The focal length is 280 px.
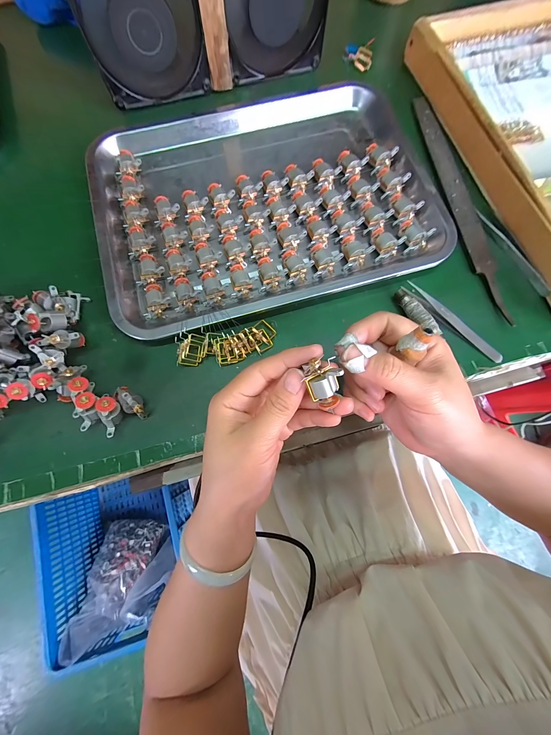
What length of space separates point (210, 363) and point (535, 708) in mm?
293

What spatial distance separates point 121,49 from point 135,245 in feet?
0.71

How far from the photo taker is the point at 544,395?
0.75 m

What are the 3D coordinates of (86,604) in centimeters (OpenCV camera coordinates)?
(-51.5, 64.4, 75.3)

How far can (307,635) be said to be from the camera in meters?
0.20

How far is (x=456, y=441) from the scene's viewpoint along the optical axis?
0.18 m

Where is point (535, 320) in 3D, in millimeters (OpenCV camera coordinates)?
(256, -47, 273)

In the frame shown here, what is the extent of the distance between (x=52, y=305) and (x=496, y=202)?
46.1 centimetres

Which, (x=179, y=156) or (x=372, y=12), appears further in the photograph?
(x=372, y=12)

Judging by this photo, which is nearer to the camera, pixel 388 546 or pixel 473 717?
pixel 473 717

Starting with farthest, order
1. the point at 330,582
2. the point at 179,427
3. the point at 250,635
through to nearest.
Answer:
the point at 250,635
the point at 330,582
the point at 179,427

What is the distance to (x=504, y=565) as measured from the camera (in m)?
0.24

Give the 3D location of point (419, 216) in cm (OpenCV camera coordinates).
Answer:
(16.2, -17.0, 31.1)

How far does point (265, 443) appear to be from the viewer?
17.3cm

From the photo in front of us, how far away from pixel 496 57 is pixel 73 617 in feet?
4.38

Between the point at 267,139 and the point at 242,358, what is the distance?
28.0cm

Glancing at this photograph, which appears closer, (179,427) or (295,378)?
(295,378)

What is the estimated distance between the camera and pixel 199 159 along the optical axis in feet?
1.08

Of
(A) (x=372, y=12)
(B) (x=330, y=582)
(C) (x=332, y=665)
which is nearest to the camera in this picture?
(C) (x=332, y=665)

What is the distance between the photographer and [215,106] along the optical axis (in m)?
0.36

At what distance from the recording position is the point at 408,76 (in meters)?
0.37

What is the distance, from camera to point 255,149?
1.092ft

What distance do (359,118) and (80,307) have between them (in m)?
0.39
